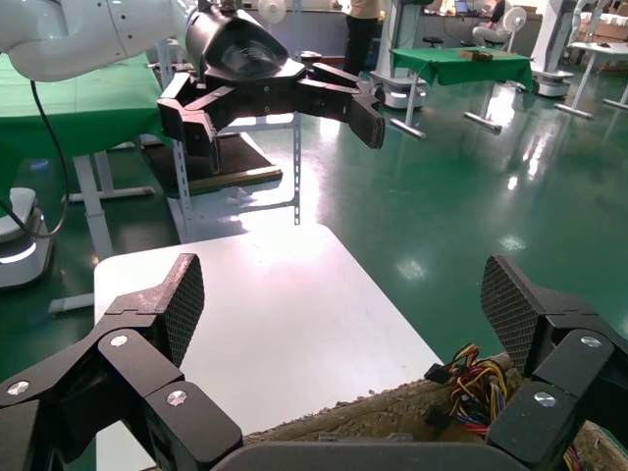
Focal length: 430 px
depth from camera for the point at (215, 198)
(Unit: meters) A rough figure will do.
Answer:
1.8m.
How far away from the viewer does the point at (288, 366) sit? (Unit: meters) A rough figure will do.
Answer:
0.7m.
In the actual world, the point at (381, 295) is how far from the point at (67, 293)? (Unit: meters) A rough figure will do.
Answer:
1.5m.
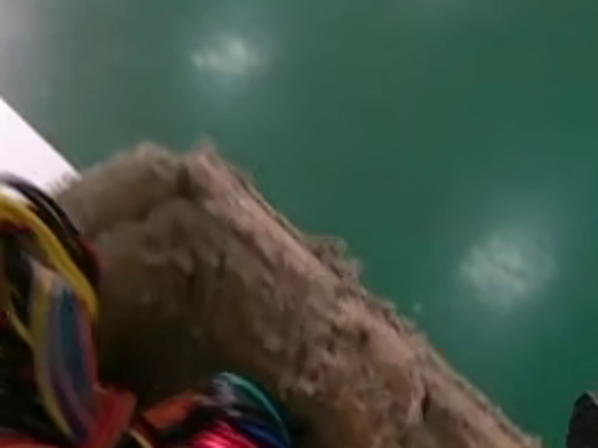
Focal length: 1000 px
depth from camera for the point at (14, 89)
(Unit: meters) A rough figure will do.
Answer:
1.8m.
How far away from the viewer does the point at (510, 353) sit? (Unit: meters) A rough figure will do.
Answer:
1.4m.
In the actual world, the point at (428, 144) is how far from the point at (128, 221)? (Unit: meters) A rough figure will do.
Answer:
1.5m.
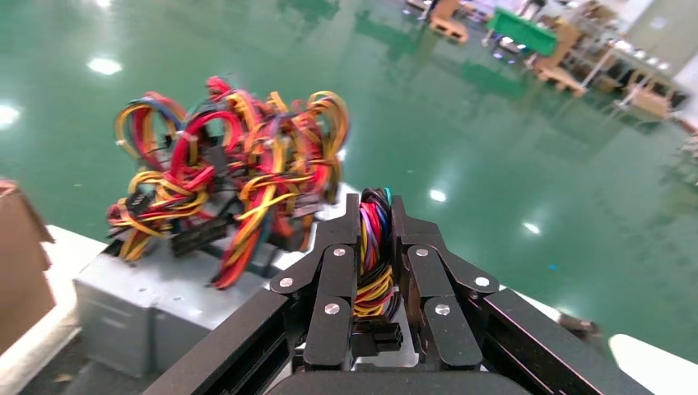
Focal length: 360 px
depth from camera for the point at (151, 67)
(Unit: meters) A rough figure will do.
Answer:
2.1m.
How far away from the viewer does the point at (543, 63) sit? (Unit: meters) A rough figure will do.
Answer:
4.6m.
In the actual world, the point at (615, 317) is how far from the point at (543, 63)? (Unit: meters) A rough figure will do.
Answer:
3.7m.
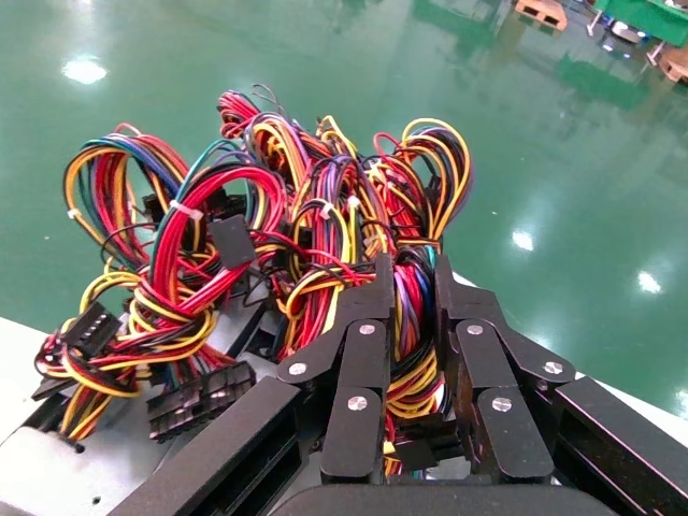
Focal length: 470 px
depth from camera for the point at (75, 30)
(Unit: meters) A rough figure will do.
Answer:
2.2m.
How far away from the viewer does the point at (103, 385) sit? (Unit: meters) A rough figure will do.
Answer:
0.2m.
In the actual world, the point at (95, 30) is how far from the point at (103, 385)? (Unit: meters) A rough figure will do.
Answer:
2.5m.
